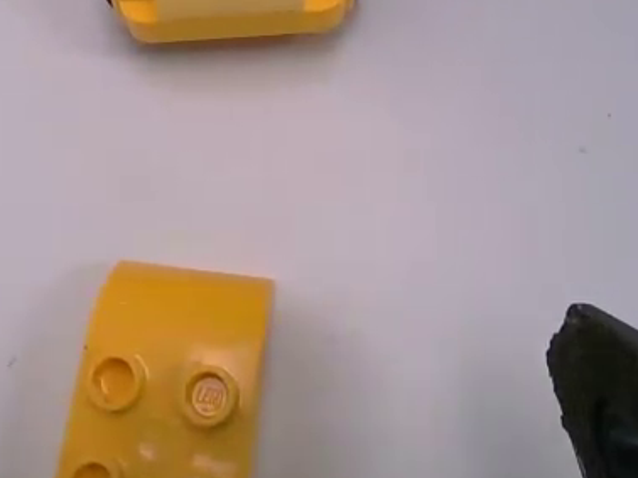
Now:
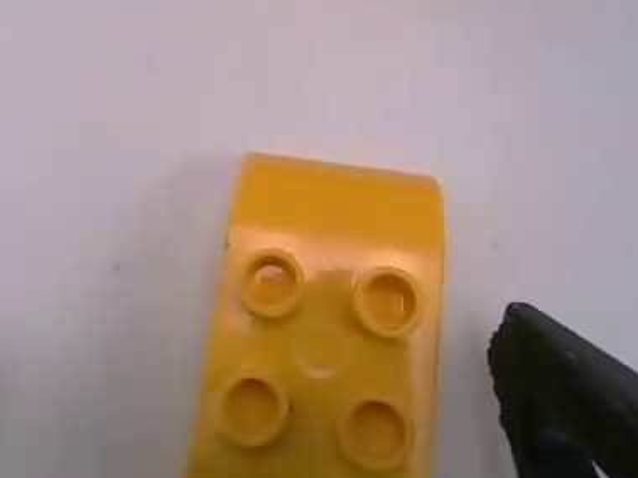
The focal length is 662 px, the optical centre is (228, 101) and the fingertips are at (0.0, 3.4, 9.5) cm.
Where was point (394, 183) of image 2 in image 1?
[226, 288]
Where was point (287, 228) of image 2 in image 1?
[135, 331]
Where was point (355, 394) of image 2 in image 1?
[176, 475]
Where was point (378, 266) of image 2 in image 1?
[205, 362]
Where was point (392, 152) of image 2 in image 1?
[247, 254]
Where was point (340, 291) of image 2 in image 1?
[171, 386]
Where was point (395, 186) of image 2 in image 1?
[227, 291]
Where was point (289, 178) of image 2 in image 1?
[141, 287]
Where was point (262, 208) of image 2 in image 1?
[116, 314]
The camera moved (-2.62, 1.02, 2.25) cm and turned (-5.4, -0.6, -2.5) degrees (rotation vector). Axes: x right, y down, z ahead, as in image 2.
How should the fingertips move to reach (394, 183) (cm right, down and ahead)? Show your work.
In image 1: (226, 288)
Lens distortion: small
Corrected for the turn = (226, 288) rotated by (5.4, 0.6, 2.5) degrees = (226, 222)
Shift in x = 226 - 394 = -168 px
Pixels from centre = 226 - 228 = -2 px
Depth = (focal length × move right - pixels from centre × move ahead) / shift = (662 × (-2.62) - (-2) × 2.25) / (-168) = (-1734.44 - (-4.5)) / (-168) = -1729.94 / (-168) = 10.3 cm
Right of the camera = (x - centre x) × depth / focal length = (394 - 228) × 10.3 / 662 = 2.6 cm
Down from the camera = (y - centre y) × depth / focal length = (183 - 101) × 10.3 / 662 = 1.3 cm
Offset = (right, down, depth) - fingertips = (2.6, 1.3, 10.3) - (0.0, 3.4, 9.5) = (2.6, -2.1, 0.8) cm
Between the fingers? no
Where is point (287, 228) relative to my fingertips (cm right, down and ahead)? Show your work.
In image 1: (135, 331)
Lens distortion: small
Corrected for the turn = (135, 331) rotated by (5.4, 0.6, 2.5) degrees = (136, 259)
Shift in x = 136 - 287 = -151 px
Pixels from centre = 136 - 228 = -92 px
Depth = (focal length × move right - pixels from centre × move ahead) / shift = (662 × (-2.62) - (-92) × 2.25) / (-151) = (-1734.44 - (-207)) / (-151) = -1527.44 / (-151) = 10.1 cm
Right of the camera = (x - centre x) × depth / focal length = (287 - 228) × 10.1 / 662 = 0.9 cm
Down from the camera = (y - centre y) × depth / focal length = (228 - 101) × 10.1 / 662 = 1.9 cm
Offset = (right, down, depth) - fingertips = (0.9, 1.9, 10.1) - (0.0, 3.4, 9.5) = (0.9, -1.5, 0.6) cm
Between the fingers? maybe
